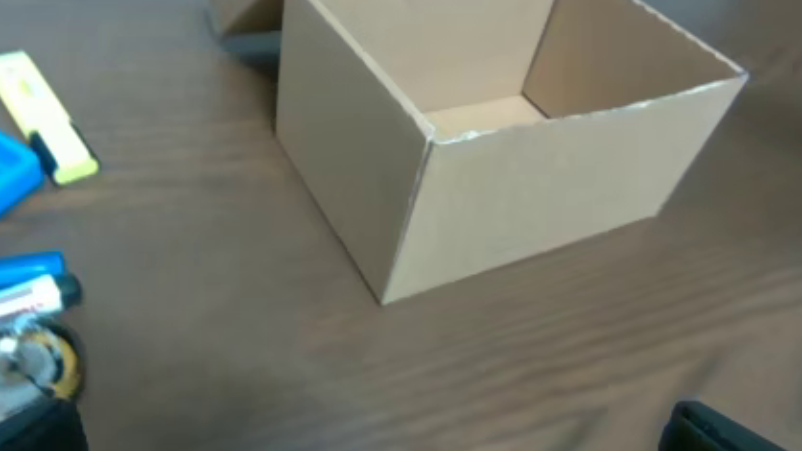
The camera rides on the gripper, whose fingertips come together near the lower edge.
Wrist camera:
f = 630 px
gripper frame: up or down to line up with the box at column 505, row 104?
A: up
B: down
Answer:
B: down
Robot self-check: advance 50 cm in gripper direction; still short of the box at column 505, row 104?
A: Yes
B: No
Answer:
B: No
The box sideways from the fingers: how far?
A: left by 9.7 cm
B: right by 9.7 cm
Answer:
B: right by 9.7 cm
